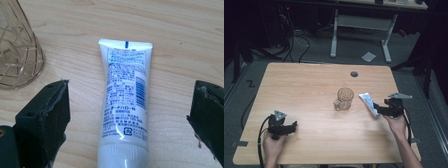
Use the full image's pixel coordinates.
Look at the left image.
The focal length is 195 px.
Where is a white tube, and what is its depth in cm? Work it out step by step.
Location: (125, 109)
Opposite edges: (101, 115), (146, 116)
Size in the image = sqrt((146 - 101)^2 + (116 - 115)^2) = 45 px
Physical size ≈ 3.6 cm
Distance from the camera = focal length * physical size / size in the image = 195 * 3.6 / 45 = 15.6 cm
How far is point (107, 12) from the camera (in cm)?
27.6
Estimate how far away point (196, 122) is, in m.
0.096
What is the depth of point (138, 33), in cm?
24.8
